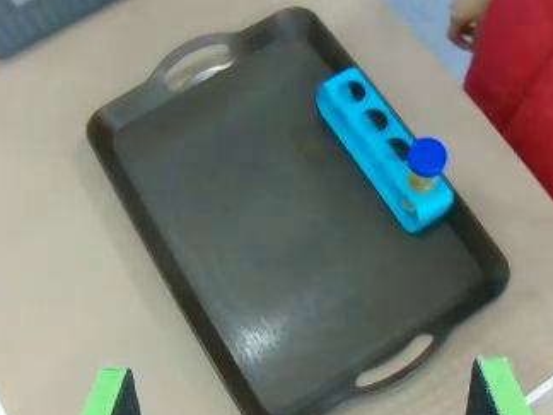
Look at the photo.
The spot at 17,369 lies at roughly 58.3 centimeters from the camera.
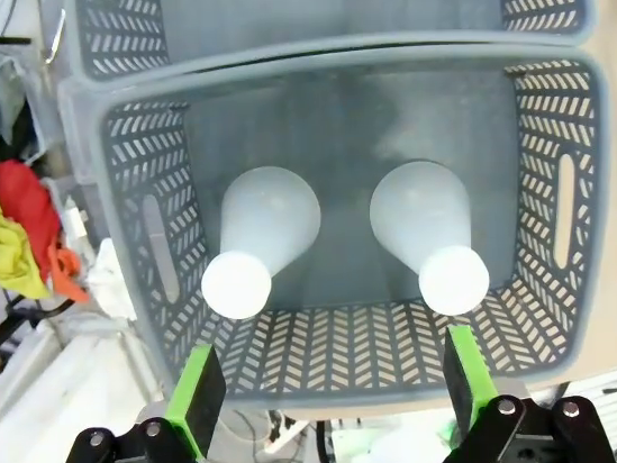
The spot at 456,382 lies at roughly 11.6 centimeters from the camera.
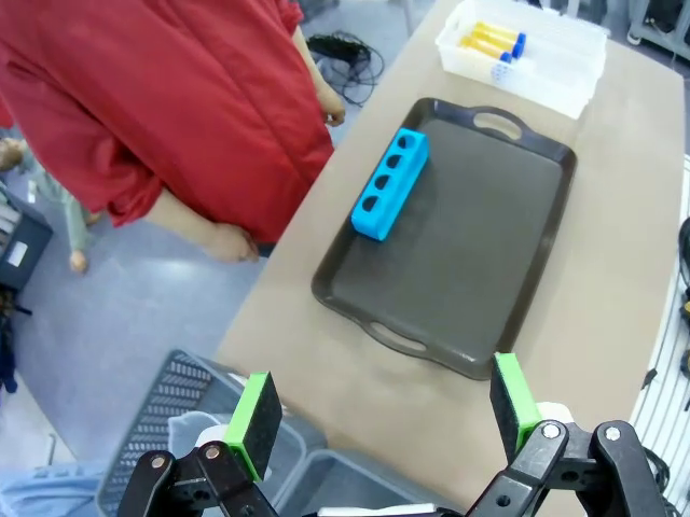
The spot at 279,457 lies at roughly 50.2 centimeters from the camera.
